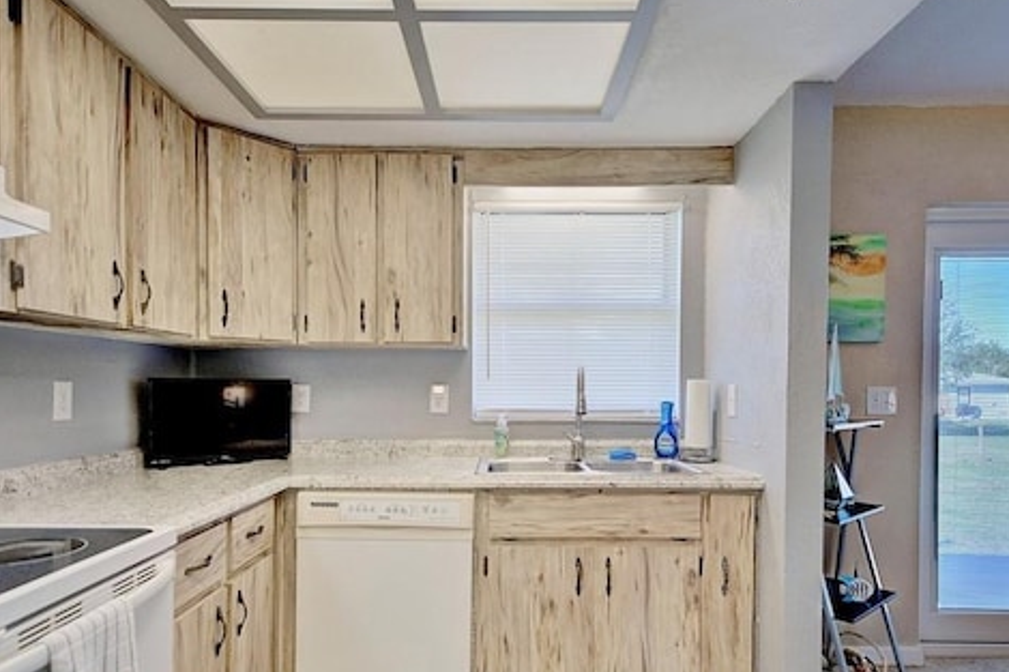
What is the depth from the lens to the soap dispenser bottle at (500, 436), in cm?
278.9
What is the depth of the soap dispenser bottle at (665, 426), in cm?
274.6
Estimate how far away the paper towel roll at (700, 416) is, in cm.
269.3
